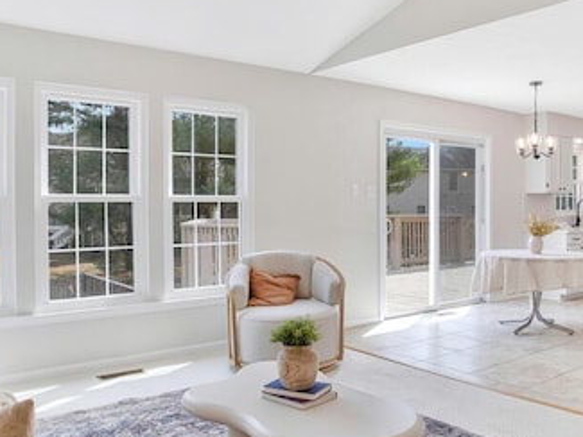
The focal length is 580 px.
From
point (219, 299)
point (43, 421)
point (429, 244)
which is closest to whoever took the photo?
point (43, 421)

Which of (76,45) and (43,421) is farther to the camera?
(76,45)

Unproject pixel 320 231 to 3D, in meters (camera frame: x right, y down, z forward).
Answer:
(0.28, 0.13, 5.54)

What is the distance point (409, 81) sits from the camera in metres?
5.67

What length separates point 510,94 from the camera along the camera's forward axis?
620cm

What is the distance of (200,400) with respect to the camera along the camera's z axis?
2.52m

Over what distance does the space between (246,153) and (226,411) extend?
305 cm

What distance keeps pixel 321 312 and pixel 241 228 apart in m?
1.25

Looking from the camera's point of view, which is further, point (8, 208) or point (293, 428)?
point (8, 208)

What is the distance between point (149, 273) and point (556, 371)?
10.5 ft

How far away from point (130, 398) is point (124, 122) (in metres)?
2.12

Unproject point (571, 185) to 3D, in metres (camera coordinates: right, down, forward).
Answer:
(3.93, -0.46, 7.92)

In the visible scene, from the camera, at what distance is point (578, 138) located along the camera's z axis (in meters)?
7.94

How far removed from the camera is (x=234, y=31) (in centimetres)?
450

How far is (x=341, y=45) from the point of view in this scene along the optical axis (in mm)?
4944

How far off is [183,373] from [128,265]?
1.00m

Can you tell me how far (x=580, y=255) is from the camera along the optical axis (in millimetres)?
5385

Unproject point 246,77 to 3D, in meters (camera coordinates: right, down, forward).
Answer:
(-0.38, -1.23, 5.11)

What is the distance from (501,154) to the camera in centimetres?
740

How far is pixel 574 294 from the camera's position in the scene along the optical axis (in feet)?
24.6

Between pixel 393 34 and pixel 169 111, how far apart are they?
1892 mm

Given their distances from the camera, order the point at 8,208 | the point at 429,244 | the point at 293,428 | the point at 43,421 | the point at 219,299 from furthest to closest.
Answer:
the point at 429,244
the point at 219,299
the point at 8,208
the point at 43,421
the point at 293,428

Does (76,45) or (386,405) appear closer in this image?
(386,405)
